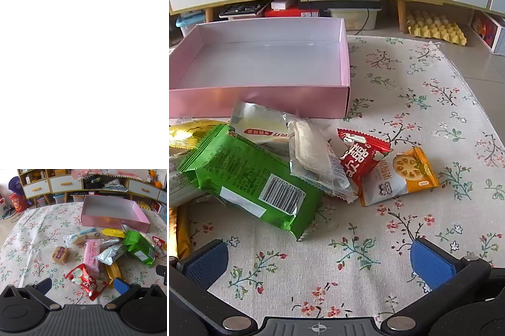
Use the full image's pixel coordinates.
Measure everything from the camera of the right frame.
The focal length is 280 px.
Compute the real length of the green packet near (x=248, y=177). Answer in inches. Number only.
4.4

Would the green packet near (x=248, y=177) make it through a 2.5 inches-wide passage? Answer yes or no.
Yes.

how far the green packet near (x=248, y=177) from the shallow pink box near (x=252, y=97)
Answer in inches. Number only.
5.0

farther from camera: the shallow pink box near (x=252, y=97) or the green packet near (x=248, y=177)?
shallow pink box

